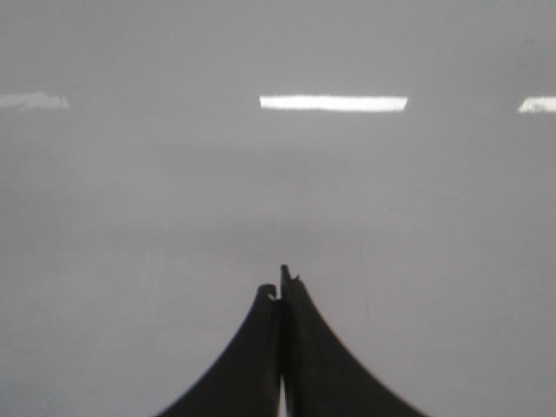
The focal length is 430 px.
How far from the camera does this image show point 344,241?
381 mm

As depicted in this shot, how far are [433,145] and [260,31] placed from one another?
17.0cm

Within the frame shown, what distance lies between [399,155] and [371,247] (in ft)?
0.274

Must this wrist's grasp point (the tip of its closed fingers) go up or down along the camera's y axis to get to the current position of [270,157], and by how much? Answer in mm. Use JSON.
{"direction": "up", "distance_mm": 67}

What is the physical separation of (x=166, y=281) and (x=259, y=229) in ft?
0.329

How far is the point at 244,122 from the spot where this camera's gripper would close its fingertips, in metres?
0.267

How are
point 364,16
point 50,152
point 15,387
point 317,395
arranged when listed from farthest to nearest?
point 15,387 > point 50,152 > point 364,16 > point 317,395

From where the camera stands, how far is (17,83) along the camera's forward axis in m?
0.368

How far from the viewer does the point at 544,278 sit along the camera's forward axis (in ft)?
1.235

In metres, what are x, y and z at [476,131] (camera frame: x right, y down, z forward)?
(0.165, -0.055, 0.354)

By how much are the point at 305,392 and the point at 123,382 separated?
0.408 metres

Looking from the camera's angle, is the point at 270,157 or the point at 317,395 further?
the point at 270,157

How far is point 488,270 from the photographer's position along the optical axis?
0.378 metres

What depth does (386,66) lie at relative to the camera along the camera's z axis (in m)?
0.348

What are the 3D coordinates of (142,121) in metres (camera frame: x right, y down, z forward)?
(-0.113, -0.066, 0.368)

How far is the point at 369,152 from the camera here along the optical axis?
36.3 centimetres

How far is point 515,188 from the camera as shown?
362 millimetres

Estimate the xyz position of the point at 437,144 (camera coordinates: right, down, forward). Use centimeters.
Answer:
(13.5, -4.5, 35.8)

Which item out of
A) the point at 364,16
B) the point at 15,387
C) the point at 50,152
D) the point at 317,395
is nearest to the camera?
the point at 317,395

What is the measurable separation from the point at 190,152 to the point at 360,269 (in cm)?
18.3

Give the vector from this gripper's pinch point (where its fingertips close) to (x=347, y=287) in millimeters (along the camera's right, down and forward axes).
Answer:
(63, 49, 272)

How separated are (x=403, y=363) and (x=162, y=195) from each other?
270 millimetres

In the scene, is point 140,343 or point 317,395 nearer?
point 317,395

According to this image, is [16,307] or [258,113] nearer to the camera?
[258,113]

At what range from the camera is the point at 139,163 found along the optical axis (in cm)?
37.6

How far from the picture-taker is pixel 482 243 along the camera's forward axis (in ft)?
1.226

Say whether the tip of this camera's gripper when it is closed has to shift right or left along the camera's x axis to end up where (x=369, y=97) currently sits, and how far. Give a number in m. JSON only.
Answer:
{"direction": "right", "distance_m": 0.075}
